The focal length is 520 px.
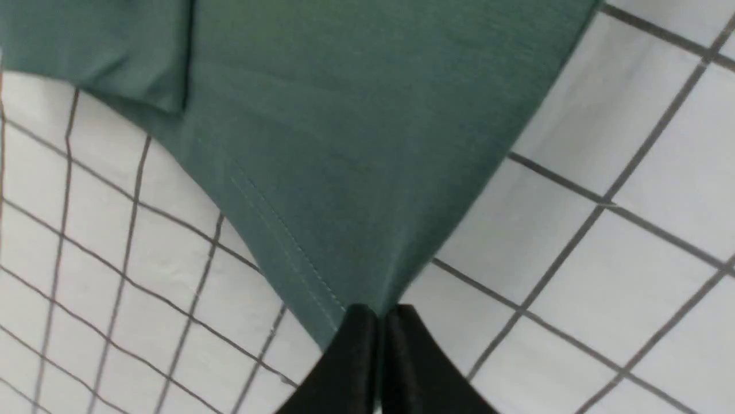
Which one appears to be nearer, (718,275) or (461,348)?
(718,275)

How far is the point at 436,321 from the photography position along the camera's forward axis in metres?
0.20

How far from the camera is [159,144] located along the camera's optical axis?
0.21 m

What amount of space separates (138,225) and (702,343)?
228 millimetres

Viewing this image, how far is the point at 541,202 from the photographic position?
0.556 feet

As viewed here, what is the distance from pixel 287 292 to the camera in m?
0.22

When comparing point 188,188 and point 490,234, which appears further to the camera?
point 188,188

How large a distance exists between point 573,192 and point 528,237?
0.070 feet

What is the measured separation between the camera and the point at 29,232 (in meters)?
0.27

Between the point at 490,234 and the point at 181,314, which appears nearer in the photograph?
the point at 490,234

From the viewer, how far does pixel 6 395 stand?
0.34m

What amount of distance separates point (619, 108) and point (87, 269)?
0.25m

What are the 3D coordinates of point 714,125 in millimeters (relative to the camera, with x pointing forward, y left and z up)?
(145, -96, 25)

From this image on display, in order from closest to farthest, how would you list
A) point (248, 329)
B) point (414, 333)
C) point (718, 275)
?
point (414, 333)
point (718, 275)
point (248, 329)

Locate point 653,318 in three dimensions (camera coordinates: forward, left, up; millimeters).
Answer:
(172, -94, -35)

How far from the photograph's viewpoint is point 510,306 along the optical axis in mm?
189

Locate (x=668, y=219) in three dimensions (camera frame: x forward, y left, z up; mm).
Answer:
(159, -91, -2)

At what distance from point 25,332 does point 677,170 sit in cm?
34.0

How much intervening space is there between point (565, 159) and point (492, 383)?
94 millimetres

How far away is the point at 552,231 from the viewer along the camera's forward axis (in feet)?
0.56

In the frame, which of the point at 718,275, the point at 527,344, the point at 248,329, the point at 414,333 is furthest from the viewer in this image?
the point at 248,329

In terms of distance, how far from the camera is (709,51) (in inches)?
5.46

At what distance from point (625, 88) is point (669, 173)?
0.03 metres
